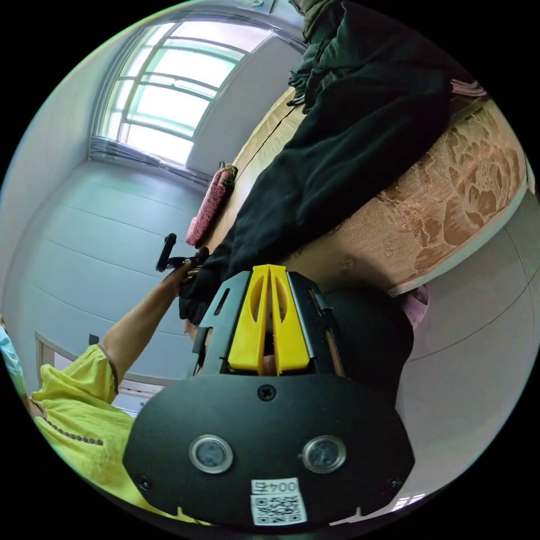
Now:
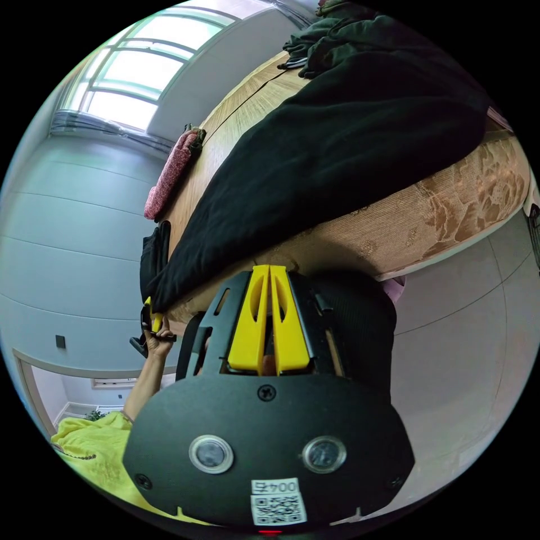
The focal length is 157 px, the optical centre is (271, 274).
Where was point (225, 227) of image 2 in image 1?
[243, 249]
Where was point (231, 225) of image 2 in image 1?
[247, 247]
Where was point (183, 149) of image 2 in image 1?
[218, 185]
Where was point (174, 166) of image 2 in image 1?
[211, 201]
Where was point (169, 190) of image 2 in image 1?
[208, 221]
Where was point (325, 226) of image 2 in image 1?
[312, 243]
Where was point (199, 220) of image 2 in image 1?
[228, 246]
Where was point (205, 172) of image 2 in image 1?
[236, 206]
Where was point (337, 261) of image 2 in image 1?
[327, 272]
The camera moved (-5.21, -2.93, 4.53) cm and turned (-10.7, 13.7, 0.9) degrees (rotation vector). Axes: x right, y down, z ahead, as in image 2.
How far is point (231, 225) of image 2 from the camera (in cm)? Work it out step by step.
Match in image 1: (247, 247)
Lens distortion: small
With the camera's turn undone = (247, 247) rotated by (10.7, -13.7, -0.9) degrees = (203, 213)
Parallax in x = 203 − 231 = -28 px
Pixels from centre = 203 − 271 = -68 px
Depth = (focal length × move right − pixels from centre × move ahead) ÷ parallax = (157 × (-5.21) − (-68) × 4.53) ÷ (-28) = (-817.97 − (-308.04)) ÷ (-28) = -509.93 ÷ (-28) = 18.2 cm
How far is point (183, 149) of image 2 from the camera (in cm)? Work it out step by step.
Match in image 1: (218, 185)
Lens distortion: too large to triangulate
Depth ≈ 53.3 cm
